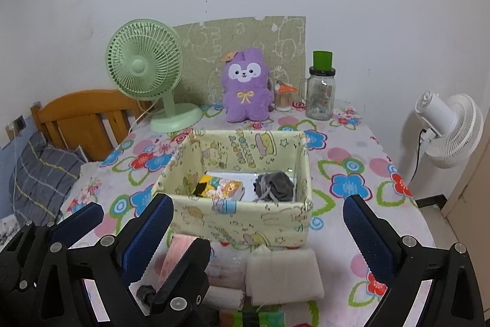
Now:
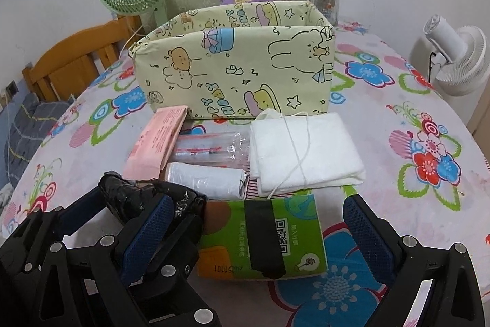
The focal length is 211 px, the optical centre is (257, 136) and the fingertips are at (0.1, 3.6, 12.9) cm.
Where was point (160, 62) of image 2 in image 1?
[179, 209]
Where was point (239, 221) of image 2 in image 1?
[239, 325]
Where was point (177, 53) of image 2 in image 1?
[193, 209]
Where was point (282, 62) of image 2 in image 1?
[271, 222]
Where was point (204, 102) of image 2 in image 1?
[212, 234]
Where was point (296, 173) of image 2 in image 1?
[277, 296]
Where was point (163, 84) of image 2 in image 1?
[181, 221]
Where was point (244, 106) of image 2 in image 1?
[243, 240]
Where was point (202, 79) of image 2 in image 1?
[212, 224]
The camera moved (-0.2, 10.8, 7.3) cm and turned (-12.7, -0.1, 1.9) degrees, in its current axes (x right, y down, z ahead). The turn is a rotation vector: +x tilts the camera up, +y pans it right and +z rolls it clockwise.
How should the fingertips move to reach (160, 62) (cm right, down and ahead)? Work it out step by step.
Match in image 1: (179, 209)
Lens distortion: too large to triangulate
Estimated depth: about 17.4 cm
Right of the camera: about -9.1 cm
Down from the camera: about -7.0 cm
From the fingertips = (right, down, depth) - fingertips = (-9.1, -7.0, 17.4) - (0.1, 3.6, 12.9) = (-9.2, -10.6, 4.5) cm
Is that point where the fingertips would close? no
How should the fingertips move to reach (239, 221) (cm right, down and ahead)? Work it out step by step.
Match in image 1: (239, 325)
Lens distortion: too large to triangulate
Estimated depth: about 11.8 cm
Right of the camera: about -1.1 cm
Down from the camera: about 5.1 cm
From the fingertips = (right, down, depth) - fingertips = (-1.1, 5.1, 11.8) - (0.1, 3.6, 12.9) = (-1.2, 1.5, -1.1) cm
Is that point where the fingertips would close? maybe
